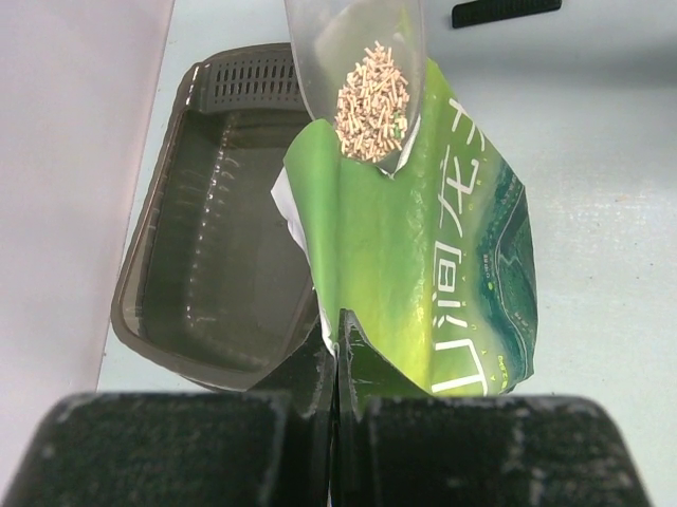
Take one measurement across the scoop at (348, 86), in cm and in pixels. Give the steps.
Physical size ~ 5.4 cm
Edges: (299, 86), (422, 86)
Size in pixels = 422 - 299 = 123 px
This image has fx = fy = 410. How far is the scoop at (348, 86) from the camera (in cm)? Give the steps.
Depth = focal length * physical size / size in pixels = 410 * 5.4 / 123 = 18.0 cm
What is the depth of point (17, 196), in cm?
46.2
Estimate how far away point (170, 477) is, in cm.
3.0
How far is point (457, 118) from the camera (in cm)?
20.5
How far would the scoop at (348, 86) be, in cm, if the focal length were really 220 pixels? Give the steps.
Depth = focal length * physical size / size in pixels = 220 * 5.4 / 123 = 9.7 cm
